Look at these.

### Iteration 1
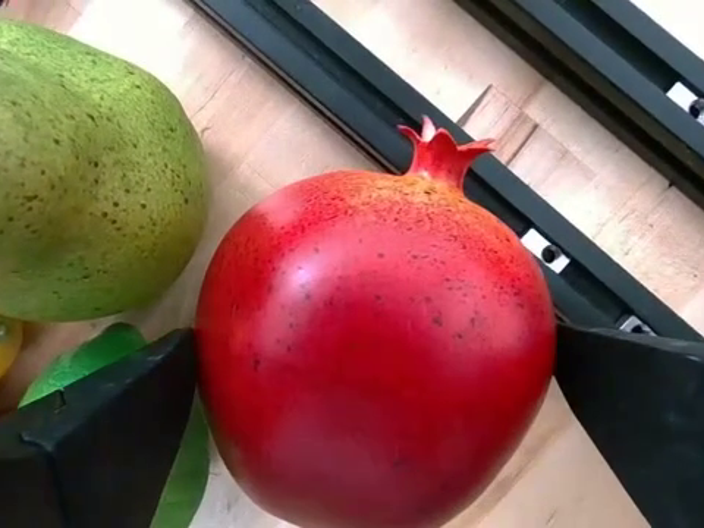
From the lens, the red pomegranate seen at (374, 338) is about 8.2 cm away.
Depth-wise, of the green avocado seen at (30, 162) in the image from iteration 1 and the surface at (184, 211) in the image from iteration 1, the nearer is the green avocado seen at (30, 162) in the image from iteration 1.

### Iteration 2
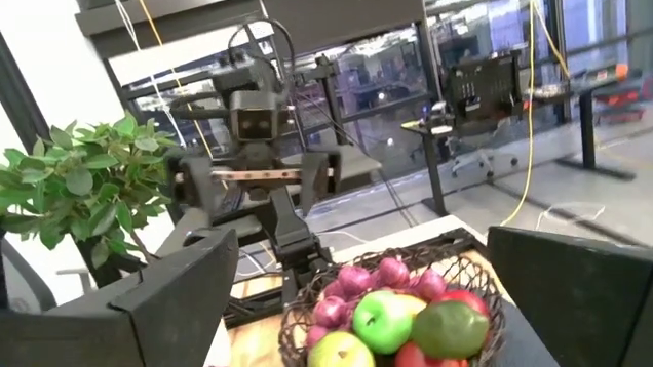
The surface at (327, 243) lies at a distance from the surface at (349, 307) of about 240.3 cm.
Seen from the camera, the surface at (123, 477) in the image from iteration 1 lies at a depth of 7.2 cm.
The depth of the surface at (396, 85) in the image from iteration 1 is 13.3 cm.
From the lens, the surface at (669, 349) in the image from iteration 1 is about 8.1 cm away.
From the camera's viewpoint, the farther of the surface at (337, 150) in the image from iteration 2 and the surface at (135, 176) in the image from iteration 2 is the surface at (135, 176) in the image from iteration 2.
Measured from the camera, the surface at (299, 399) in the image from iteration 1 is 8.3 cm away.
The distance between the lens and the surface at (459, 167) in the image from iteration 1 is 10.1 cm.
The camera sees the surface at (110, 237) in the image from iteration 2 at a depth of 43.8 cm.
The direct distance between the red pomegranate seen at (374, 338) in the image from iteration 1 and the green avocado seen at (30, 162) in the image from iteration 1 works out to 6.6 cm.
